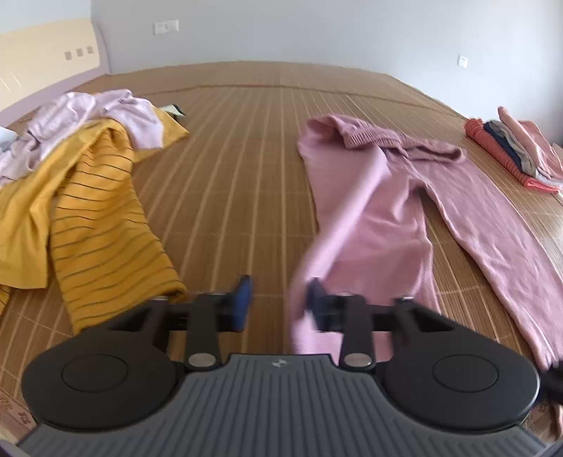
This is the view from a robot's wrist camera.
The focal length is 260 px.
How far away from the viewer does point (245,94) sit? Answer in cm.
About 62.9 cm from the camera.
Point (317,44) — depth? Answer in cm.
That's 134.6 cm.
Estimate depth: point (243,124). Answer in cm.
About 44.5 cm.
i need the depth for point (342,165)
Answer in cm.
Its depth is about 33.2 cm.
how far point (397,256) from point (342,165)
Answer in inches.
6.2 in or so.
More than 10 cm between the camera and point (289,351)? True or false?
True
